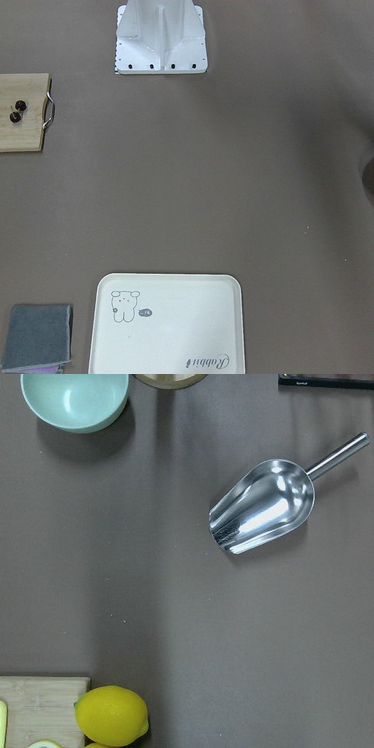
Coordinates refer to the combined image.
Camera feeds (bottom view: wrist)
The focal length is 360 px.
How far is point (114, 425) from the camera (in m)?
0.51
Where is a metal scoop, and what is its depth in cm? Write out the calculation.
Location: (266, 508)
Opposite edges: (268, 460), (311, 511)
Size in pixels = sqrt((311 - 268)^2 + (511 - 460)^2) = 67 px
Physical size: about 8.7 cm
Distance from the camera = focal length * physical size / size in pixels = 360 * 8.7 / 67 = 46.7 cm
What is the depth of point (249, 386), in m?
0.52
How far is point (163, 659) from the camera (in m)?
0.48
